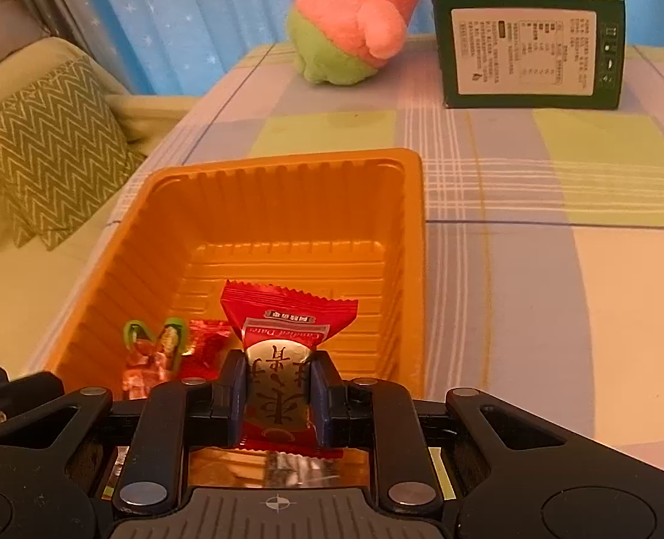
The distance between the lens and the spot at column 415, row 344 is 8 inches.
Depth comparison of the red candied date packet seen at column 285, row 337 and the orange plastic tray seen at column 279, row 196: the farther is the orange plastic tray.
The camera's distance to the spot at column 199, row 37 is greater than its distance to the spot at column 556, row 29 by 27 inches.
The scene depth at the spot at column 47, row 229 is 39 inches.
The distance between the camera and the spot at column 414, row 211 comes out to 11 inches.
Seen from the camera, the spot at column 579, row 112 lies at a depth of 17 inches.
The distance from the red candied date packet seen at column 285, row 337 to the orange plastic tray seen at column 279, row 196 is 9 inches.
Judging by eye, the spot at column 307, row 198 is 13 inches from the camera.
